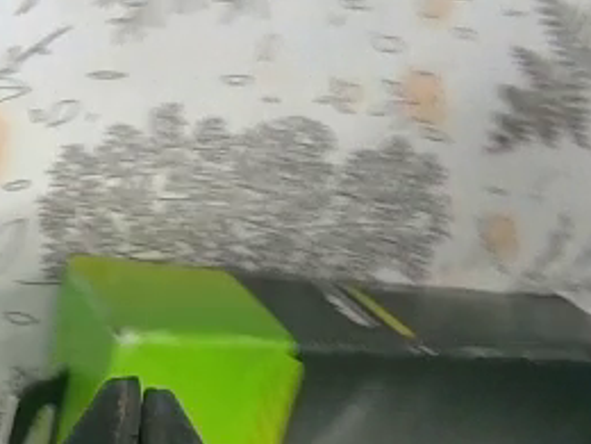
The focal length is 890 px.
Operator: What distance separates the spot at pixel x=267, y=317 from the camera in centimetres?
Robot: 22.7
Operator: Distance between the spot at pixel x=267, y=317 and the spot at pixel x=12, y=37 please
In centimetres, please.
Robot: 9.4
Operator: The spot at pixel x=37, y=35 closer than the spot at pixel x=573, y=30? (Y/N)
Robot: Y.
